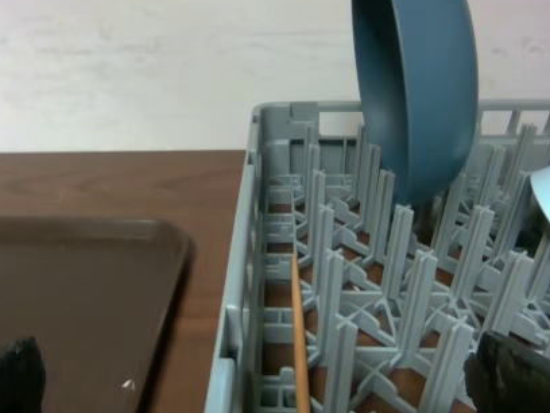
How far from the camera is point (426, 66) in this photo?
246 mm

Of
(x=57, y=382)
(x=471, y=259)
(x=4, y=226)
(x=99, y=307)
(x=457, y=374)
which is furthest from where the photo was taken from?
(x=4, y=226)

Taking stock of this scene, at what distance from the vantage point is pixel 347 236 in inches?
15.85

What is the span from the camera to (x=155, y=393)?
27.9 centimetres

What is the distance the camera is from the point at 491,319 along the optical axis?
28.1 cm

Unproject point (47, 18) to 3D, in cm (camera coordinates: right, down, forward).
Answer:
(-28.5, -23.6, 53.2)

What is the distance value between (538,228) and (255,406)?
290mm

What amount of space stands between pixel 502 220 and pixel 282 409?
293 mm

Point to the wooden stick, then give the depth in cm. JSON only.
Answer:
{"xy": [297, 356], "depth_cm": 27.6}

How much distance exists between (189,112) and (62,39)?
0.183m

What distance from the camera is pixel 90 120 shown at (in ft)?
1.959

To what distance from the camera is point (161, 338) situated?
0.318 metres

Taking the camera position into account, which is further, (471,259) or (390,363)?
(471,259)

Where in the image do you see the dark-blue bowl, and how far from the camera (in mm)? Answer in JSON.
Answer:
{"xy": [415, 80], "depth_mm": 247}

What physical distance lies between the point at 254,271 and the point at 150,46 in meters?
0.388

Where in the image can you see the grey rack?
[247, 311]

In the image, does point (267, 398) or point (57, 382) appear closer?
point (267, 398)

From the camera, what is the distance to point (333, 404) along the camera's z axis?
0.236m

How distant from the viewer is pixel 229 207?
486mm

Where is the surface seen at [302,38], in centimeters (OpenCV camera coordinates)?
(3.4, -20.9, 54.9)
